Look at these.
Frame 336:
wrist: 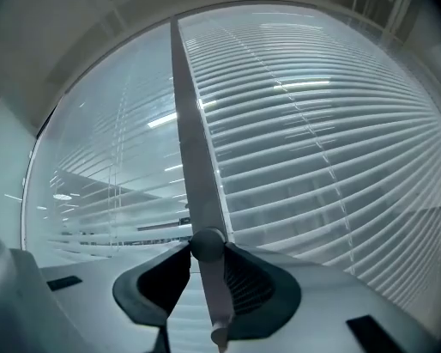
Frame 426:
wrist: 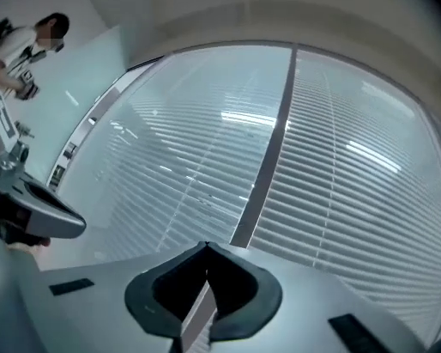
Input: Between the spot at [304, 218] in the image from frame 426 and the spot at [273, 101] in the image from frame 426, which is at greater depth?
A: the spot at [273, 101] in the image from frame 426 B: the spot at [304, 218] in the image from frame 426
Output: A
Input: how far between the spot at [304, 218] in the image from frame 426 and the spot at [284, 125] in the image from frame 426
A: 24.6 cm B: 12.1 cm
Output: A
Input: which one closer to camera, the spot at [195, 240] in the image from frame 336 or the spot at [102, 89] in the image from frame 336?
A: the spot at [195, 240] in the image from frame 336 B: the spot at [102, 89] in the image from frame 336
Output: A
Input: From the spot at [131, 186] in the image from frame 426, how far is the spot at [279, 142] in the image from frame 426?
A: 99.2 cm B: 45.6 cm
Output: B
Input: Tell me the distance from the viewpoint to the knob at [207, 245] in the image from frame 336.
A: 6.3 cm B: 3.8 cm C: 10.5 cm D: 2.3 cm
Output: C
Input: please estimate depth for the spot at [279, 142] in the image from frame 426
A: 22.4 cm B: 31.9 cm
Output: B
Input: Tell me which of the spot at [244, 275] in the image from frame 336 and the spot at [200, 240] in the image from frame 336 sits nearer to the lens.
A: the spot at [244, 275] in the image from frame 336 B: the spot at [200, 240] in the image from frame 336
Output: A
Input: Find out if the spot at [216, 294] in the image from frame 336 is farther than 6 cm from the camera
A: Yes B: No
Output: A
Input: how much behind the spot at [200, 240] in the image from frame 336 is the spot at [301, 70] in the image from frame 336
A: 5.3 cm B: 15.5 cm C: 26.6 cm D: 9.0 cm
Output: D
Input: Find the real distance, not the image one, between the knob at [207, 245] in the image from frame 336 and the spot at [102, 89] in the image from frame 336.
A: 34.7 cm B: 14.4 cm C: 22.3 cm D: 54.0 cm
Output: D
